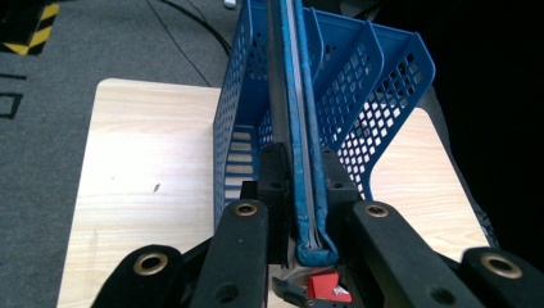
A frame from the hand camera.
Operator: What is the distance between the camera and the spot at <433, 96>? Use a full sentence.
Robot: Relative to the camera, the spot at <433, 96> sits at a depth of 1.61 m.
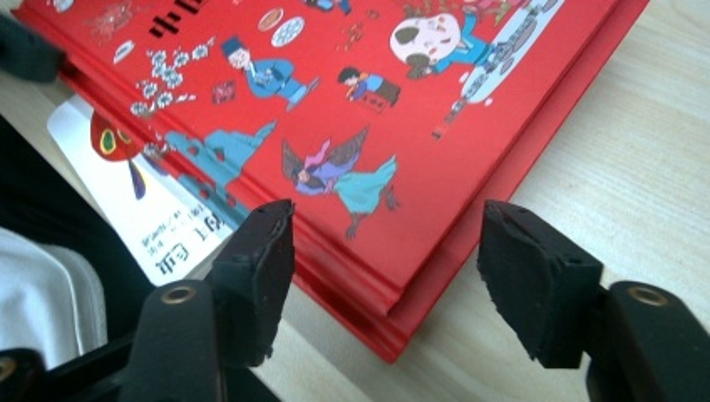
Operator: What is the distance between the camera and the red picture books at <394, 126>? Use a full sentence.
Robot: Relative to the camera, the red picture books at <394, 126> sits at a depth of 0.11 m.
